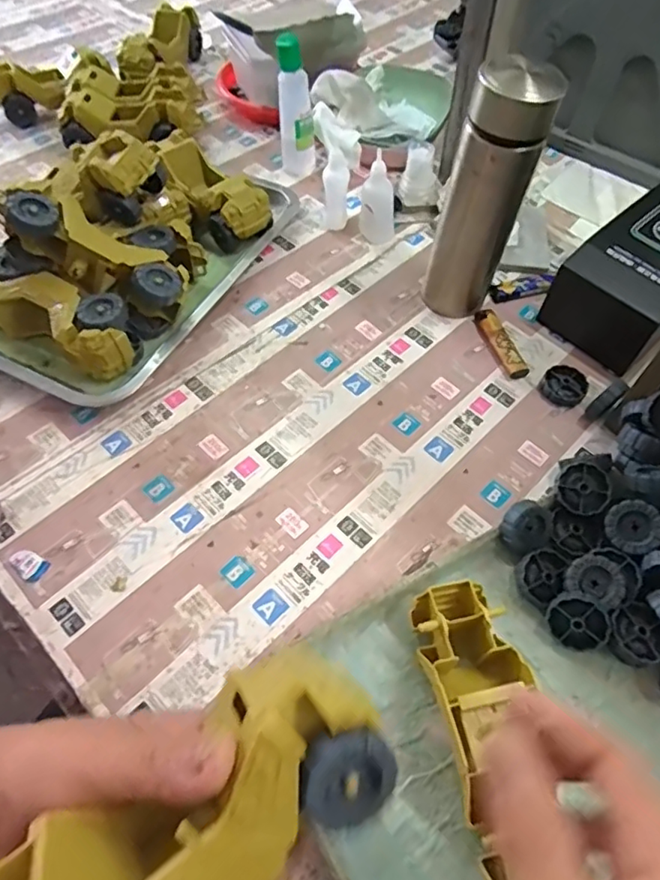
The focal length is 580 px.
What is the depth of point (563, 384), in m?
0.52
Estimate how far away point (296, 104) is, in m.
0.64
